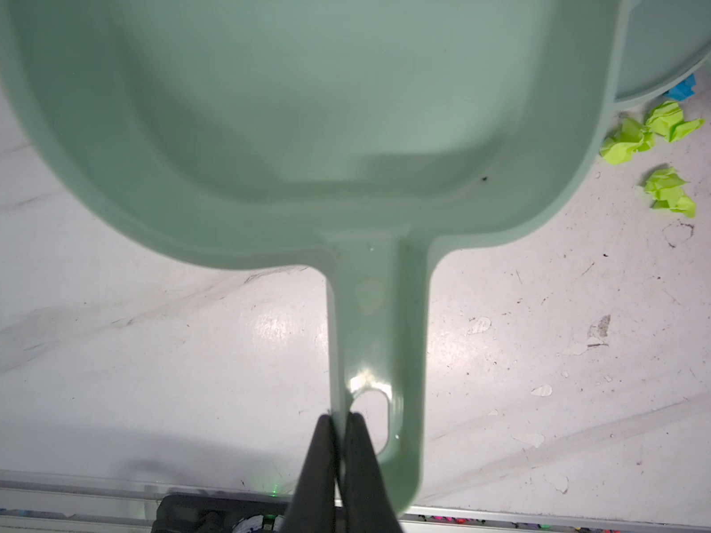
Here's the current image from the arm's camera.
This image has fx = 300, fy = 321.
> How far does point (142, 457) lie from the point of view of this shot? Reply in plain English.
257 millimeters.
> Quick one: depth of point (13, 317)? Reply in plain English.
Estimated at 221 millimeters.
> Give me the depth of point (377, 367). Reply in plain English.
Around 89 millimeters.
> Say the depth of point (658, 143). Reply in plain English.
Approximately 228 millimeters.
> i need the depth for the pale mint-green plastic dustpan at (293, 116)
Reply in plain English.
Maybe 94 millimeters.
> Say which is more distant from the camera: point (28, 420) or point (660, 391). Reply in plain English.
Point (660, 391), I'd say.
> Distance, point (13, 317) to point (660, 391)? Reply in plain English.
About 542 millimeters.
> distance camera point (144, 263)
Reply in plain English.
219 millimeters or so.
